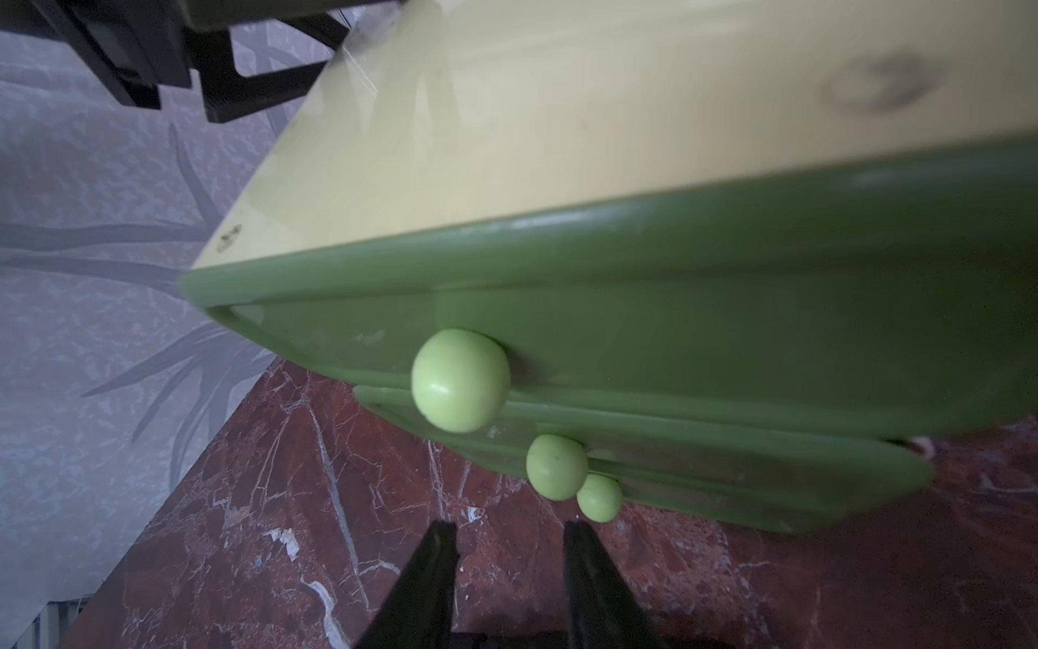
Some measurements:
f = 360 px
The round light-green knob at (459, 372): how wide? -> 2.2cm.
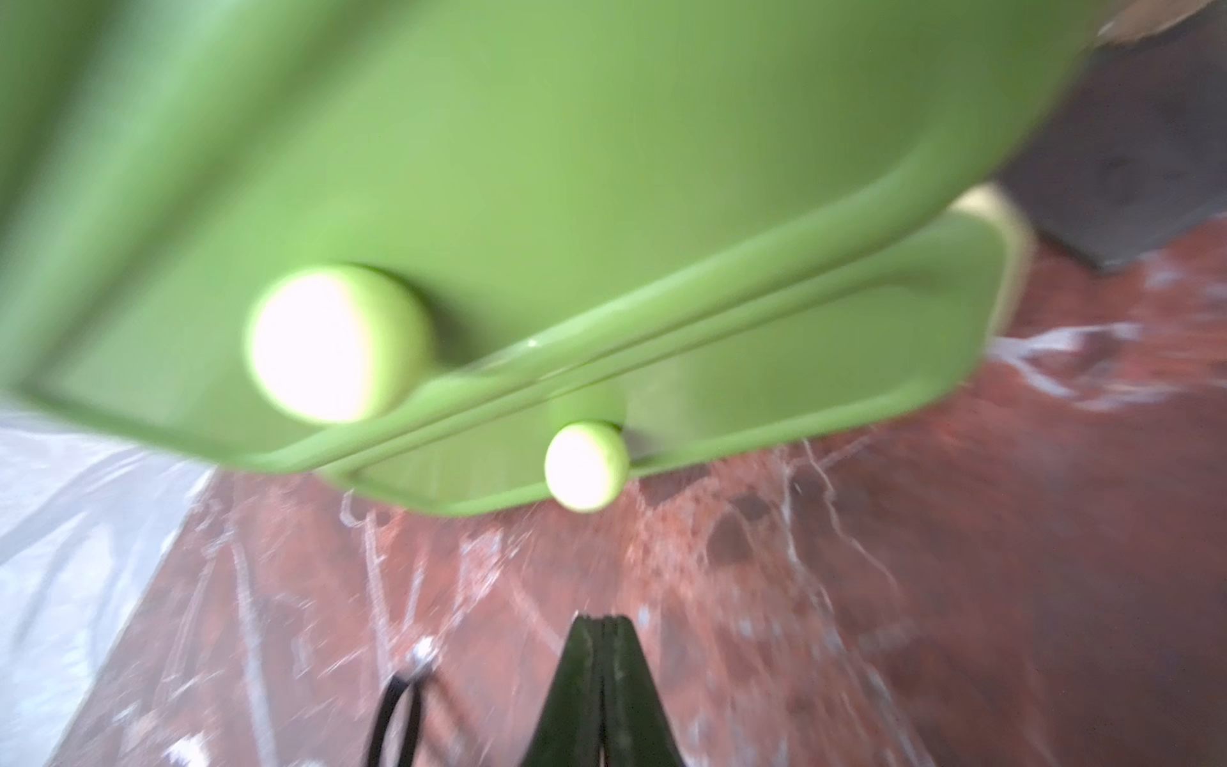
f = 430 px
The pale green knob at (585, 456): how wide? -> 2.4cm.
